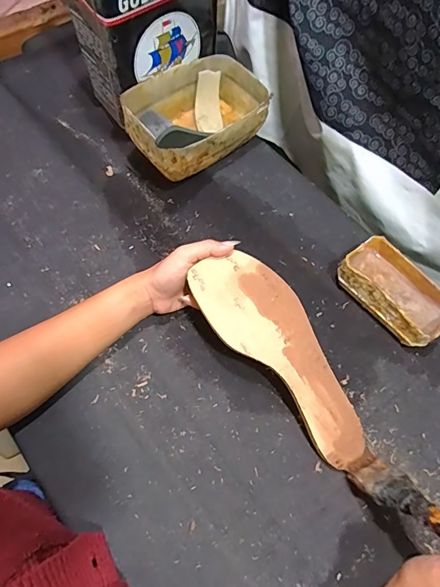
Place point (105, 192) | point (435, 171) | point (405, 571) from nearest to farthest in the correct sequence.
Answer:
point (405, 571), point (105, 192), point (435, 171)

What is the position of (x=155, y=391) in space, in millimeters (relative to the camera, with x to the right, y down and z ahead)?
(-66, 101, 421)

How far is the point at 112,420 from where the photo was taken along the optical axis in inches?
15.95

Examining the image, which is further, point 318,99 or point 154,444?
point 318,99

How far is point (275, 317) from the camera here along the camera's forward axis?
0.406 meters

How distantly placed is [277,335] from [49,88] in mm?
537

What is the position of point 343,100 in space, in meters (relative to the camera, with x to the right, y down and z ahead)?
(0.196, -0.307, 0.648)

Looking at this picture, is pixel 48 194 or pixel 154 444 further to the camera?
pixel 48 194

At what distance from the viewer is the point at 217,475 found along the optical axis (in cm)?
38.9

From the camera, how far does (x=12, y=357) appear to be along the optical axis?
1.232ft

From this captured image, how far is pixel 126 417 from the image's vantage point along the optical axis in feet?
1.336

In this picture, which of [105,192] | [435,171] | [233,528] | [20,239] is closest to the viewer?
[233,528]

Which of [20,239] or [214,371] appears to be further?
[20,239]

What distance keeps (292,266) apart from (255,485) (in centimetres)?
25.4

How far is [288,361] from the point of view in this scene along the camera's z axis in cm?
39.7

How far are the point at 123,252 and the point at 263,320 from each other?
0.198m

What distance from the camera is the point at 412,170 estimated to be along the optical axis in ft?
2.110

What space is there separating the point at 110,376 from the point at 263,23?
0.671m

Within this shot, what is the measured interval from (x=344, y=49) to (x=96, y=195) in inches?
17.15

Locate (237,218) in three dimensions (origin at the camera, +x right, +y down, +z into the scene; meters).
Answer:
(0.023, -0.099, 0.540)

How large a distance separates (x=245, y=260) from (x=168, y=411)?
0.565 ft

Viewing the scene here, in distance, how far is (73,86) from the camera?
2.120 ft

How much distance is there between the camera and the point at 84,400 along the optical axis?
41.1cm
